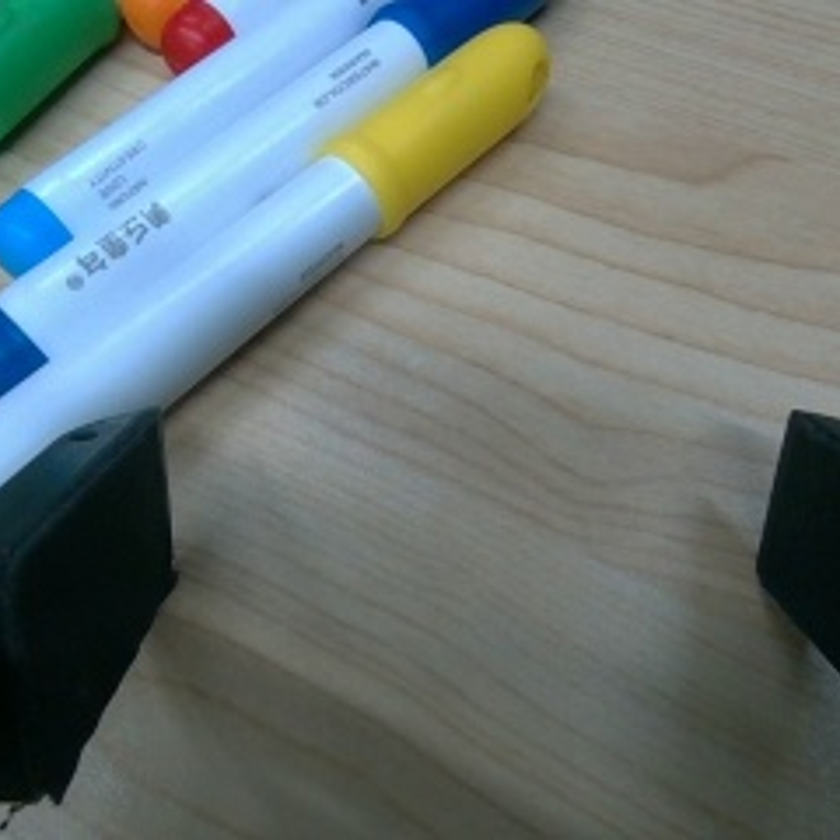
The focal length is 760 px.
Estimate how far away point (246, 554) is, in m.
0.104
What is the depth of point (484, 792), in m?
0.090
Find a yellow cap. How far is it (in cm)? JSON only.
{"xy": [414, 145], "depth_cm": 11.9}
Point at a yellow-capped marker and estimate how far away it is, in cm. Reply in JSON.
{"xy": [173, 323], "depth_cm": 10.6}
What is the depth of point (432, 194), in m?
0.125
